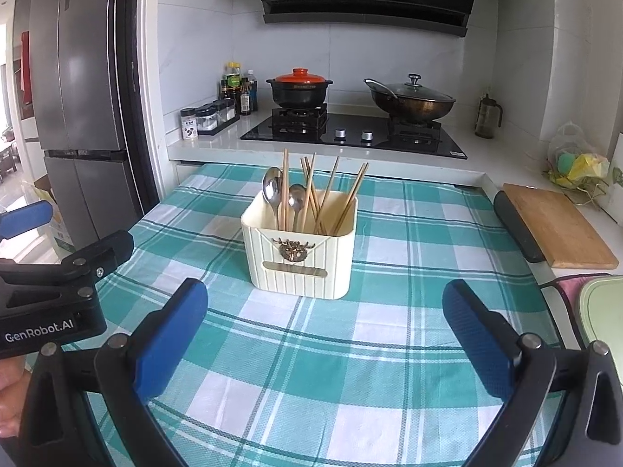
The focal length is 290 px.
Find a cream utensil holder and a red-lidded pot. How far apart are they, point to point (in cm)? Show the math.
Cream utensil holder: at (307, 264), depth ≈ 39.4 cm
Red-lidded pot: at (299, 88), depth ≈ 95.8 cm
Gap in the image plane ≈ 47.7 cm
Depth gap = 95.8 - 39.4 = 56.4 cm
Straight-line distance = sqrt(gap in the image plane^2 + depth gap^2) = sqrt(47.7^2 + 56.4^2) = 73.9 cm
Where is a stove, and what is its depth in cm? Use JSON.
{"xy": [314, 126], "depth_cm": 101.1}
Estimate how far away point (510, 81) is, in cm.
91.9
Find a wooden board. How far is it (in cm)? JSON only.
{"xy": [567, 239], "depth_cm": 41.4}
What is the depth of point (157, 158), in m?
0.83
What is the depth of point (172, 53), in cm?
79.3
